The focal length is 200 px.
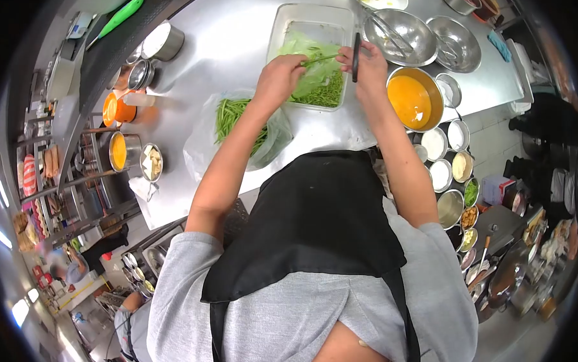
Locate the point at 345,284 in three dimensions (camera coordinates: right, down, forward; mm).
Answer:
(55, 99, 164)

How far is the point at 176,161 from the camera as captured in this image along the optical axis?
0.76 m

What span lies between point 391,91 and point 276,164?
464 mm

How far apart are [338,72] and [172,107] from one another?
2.246 feet

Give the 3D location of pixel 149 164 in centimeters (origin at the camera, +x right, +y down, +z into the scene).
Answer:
(-62.5, -8.3, 72.2)

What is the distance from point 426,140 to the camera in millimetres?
549

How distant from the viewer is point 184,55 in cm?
65.0

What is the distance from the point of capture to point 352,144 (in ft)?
1.99

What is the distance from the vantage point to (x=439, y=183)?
0.60 m

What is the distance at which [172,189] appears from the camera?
80.2 centimetres

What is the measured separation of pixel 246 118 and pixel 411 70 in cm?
54.5

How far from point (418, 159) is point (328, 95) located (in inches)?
14.27

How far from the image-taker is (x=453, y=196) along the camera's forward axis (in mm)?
624

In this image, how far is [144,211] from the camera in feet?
2.81

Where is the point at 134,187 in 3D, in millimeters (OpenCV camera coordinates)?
(-816, 24, 802)

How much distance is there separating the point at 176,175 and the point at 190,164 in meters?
0.36

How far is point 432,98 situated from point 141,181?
127.4 cm

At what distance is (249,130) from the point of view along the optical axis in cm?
36.2
